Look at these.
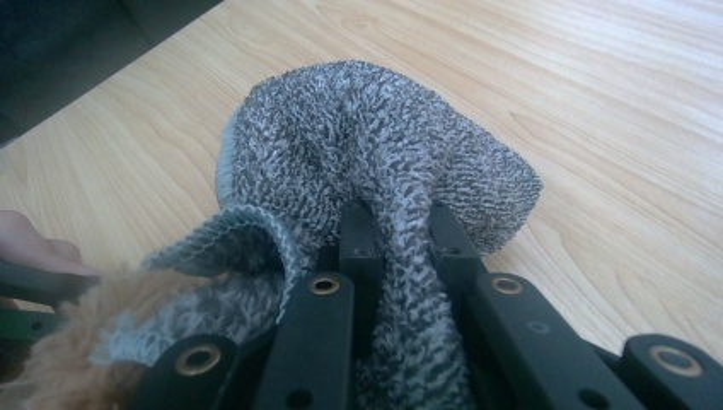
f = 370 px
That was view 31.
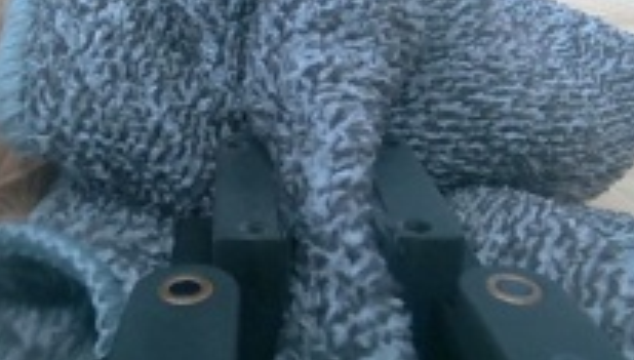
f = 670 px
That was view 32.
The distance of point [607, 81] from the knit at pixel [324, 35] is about 5.3 centimetres.
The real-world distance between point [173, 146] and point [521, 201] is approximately 5.7 centimetres.
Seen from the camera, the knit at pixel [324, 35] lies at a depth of 9.3 centimetres.
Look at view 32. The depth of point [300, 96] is 8.9 centimetres.
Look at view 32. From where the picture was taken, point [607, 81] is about 11.7 centimetres away.
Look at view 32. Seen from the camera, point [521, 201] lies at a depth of 11.2 centimetres.
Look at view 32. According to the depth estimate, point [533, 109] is 10.9 centimetres from the camera.
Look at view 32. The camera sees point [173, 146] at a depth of 9.5 centimetres.
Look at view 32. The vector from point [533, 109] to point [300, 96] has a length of 4.2 centimetres.
